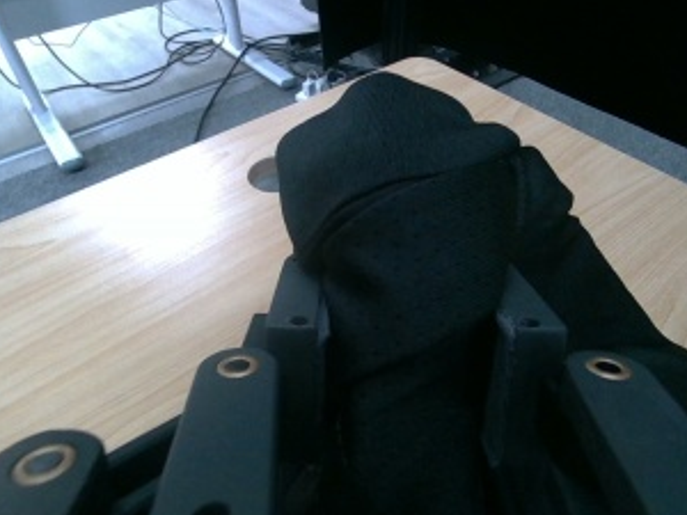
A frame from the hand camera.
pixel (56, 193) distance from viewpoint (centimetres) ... 143
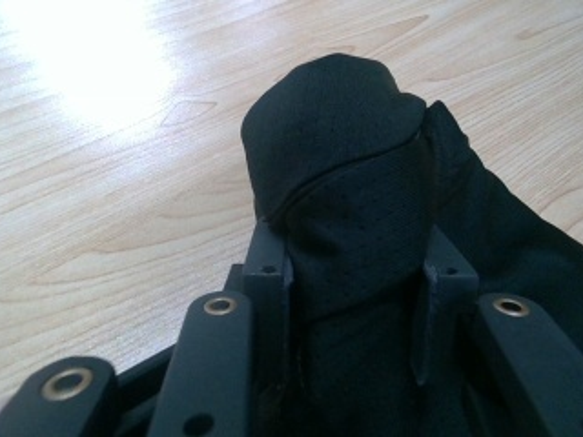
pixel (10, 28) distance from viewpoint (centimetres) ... 25
